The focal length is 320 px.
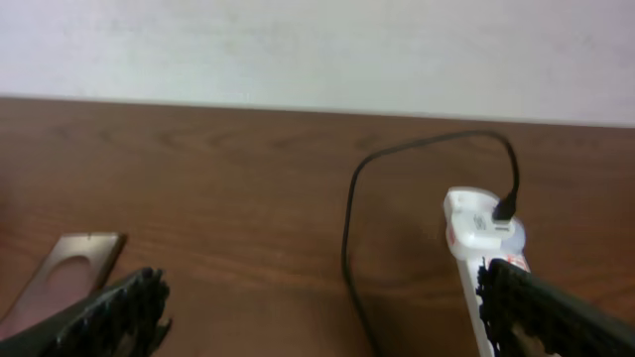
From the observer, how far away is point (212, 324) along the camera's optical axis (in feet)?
1.038

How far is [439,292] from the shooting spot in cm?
33.2

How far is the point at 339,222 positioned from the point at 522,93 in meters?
0.388

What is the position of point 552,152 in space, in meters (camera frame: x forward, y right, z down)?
(0.484, 0.360, -0.037)

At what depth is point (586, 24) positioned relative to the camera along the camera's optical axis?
0.452m

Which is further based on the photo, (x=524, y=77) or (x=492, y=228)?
(x=524, y=77)

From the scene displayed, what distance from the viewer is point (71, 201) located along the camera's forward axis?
44.8cm

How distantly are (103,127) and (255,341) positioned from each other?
493mm

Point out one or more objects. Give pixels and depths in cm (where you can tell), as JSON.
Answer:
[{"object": "pale wall", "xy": [297, 50], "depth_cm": 51.3}, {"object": "black plug", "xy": [504, 210], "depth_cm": 32.2}, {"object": "socket", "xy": [480, 233], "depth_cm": 31.4}, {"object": "cable", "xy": [346, 228]}]

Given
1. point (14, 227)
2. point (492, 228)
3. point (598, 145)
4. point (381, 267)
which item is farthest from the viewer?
point (598, 145)

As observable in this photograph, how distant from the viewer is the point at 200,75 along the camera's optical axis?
1.837ft

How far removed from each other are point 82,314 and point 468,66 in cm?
56.7

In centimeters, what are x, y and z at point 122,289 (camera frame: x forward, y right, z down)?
(7.6, -4.6, 2.7)

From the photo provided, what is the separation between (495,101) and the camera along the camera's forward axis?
0.541 metres

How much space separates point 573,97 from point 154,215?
26.28 inches

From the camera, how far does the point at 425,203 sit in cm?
41.9

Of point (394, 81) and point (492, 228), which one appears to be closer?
point (492, 228)

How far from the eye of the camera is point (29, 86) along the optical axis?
61.7 cm
